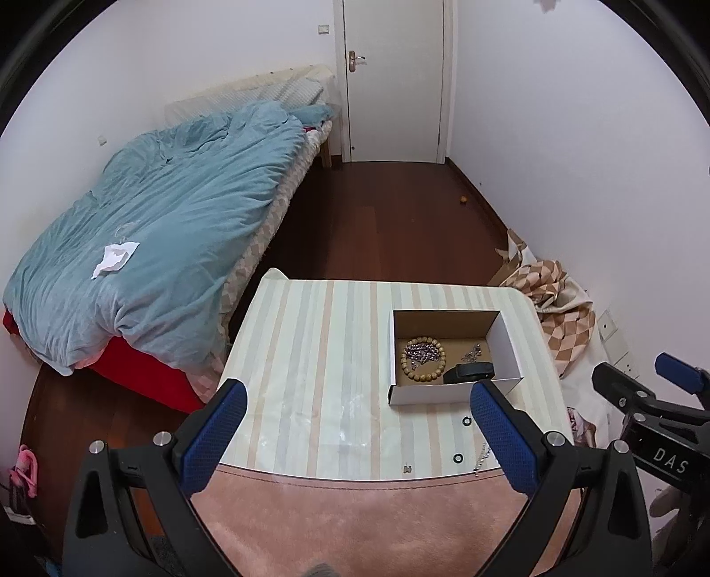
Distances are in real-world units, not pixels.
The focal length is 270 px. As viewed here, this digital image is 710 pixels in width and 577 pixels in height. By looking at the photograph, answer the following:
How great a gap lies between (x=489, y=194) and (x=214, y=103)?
7.343 feet

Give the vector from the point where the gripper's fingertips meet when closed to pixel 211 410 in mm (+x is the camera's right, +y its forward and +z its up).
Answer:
(-51, -49, -4)

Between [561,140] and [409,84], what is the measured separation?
1.52 m

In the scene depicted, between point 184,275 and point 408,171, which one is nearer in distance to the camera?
point 184,275

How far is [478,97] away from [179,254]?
1928 mm

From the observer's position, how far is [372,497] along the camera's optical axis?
277 mm

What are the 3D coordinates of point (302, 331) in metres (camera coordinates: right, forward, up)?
(-0.093, 0.458, -0.052)

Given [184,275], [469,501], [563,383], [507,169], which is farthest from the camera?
[507,169]

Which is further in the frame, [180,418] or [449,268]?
[449,268]

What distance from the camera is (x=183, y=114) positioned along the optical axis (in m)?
1.59

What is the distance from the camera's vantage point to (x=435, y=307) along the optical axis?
0.48 m

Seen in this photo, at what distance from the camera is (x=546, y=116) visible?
74.2 cm

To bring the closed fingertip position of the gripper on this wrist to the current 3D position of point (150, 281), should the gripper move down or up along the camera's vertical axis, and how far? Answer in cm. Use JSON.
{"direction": "up", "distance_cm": 6.8}

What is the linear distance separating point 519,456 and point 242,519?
1.179 feet

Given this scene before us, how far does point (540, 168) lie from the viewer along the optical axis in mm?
913

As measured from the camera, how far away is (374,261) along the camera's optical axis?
1269 mm

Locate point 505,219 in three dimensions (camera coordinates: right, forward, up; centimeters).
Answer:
(85.0, 134.5, 46.6)

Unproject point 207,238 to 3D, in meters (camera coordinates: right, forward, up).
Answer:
(-0.285, 0.457, 0.121)

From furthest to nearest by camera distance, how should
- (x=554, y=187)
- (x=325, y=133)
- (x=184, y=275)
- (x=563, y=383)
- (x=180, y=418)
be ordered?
1. (x=325, y=133)
2. (x=554, y=187)
3. (x=180, y=418)
4. (x=563, y=383)
5. (x=184, y=275)

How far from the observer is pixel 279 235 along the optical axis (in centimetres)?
144.4

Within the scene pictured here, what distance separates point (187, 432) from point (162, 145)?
2.10 m

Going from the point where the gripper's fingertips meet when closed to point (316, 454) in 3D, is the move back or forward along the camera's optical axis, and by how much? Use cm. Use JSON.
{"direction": "forward", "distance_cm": 18.9}

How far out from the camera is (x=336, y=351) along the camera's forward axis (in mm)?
430

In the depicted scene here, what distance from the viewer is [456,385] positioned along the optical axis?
31.1 cm

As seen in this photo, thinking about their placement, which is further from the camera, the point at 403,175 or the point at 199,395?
the point at 403,175

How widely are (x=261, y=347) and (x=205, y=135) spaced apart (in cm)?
165.8

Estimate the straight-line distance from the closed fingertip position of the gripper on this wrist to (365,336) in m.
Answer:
0.32
